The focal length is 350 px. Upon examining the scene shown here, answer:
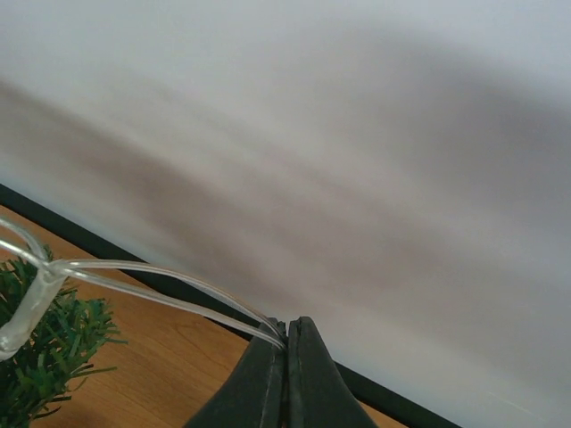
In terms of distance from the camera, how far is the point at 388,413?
365 millimetres

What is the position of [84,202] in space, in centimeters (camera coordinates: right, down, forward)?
(-22.7, -1.1, 39.1)

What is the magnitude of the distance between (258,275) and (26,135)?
10.60 inches

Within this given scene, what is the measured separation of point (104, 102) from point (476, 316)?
31.1 cm

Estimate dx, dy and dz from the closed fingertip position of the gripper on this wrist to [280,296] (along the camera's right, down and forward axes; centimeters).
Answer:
(-0.6, 5.0, 24.6)

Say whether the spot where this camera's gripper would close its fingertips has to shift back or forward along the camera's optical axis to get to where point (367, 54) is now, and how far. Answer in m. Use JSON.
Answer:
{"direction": "forward", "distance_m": 0.062}

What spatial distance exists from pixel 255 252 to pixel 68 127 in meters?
0.196

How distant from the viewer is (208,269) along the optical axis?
0.370 m

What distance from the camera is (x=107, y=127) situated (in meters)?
0.276

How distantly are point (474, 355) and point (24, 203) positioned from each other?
0.533 metres

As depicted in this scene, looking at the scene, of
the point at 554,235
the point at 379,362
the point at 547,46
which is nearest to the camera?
the point at 547,46

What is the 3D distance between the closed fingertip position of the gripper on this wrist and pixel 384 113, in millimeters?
122

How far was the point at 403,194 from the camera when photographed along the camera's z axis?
0.656 feet

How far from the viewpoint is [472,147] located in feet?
0.542

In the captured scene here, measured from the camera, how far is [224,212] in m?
0.286

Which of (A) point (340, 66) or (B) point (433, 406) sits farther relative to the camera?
(B) point (433, 406)

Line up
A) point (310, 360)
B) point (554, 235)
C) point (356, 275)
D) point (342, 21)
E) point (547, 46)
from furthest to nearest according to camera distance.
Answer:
point (356, 275), point (554, 235), point (342, 21), point (547, 46), point (310, 360)

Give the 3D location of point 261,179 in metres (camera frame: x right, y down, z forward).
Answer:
(-0.016, -0.022, 0.241)

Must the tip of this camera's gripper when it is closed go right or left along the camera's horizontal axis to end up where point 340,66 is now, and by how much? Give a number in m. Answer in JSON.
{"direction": "right", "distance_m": 0.025}

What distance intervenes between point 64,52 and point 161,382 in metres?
0.296

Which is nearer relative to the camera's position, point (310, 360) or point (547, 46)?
point (310, 360)

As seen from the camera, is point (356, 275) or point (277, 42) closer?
point (277, 42)

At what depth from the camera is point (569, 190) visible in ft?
0.522

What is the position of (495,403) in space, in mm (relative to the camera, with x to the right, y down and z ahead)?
(189, 172, 310)

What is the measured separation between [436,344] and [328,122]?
212 millimetres

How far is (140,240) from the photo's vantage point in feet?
1.293

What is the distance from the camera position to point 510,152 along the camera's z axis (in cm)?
15.9
